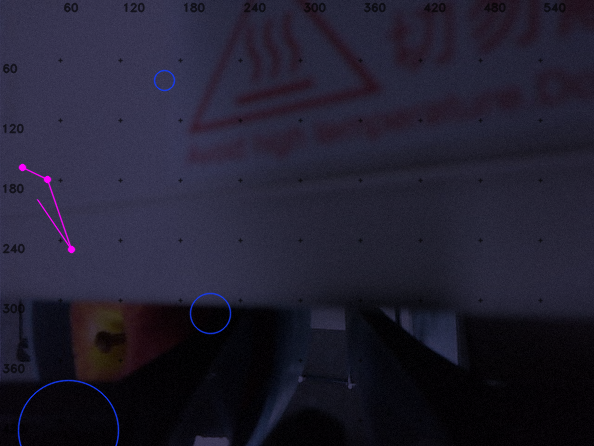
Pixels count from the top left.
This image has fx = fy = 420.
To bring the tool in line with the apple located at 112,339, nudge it left.
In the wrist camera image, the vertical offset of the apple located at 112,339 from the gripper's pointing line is 0.021 m down.
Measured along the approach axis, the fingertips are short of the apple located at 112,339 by 0.010 m.
